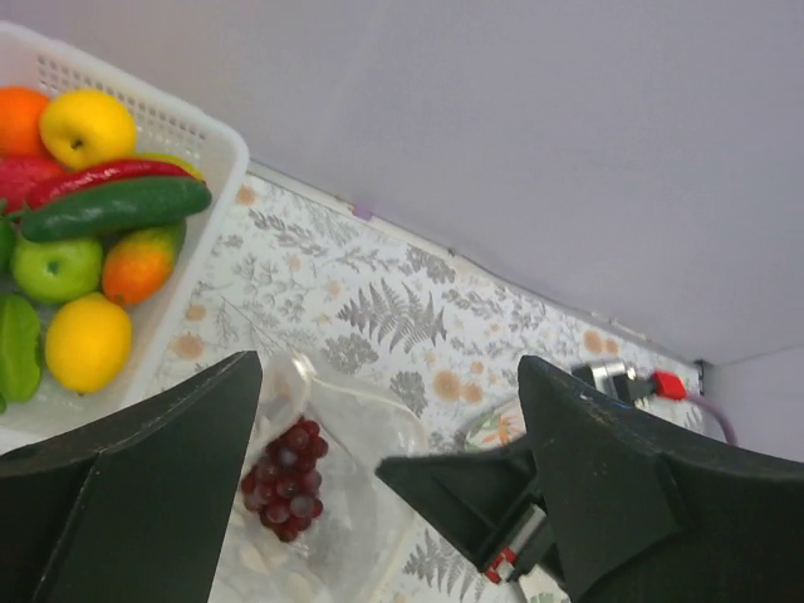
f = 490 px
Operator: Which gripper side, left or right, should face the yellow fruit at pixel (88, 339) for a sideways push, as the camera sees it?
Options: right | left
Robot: left
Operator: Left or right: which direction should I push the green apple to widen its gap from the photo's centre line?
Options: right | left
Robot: left
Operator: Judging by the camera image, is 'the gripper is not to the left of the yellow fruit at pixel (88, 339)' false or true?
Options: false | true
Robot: true
